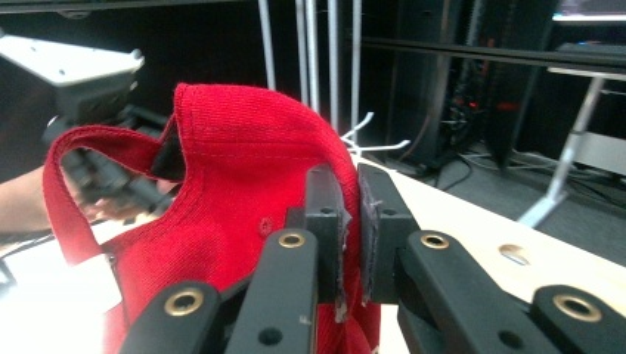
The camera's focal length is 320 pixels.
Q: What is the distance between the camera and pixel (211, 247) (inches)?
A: 6 in.
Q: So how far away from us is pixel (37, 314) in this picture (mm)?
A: 424 mm.
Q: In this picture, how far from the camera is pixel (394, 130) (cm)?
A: 188 cm.
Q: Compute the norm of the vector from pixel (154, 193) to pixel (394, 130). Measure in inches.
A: 70 in.
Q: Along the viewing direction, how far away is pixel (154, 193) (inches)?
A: 9 in.
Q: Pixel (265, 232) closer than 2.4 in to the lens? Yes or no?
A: No.
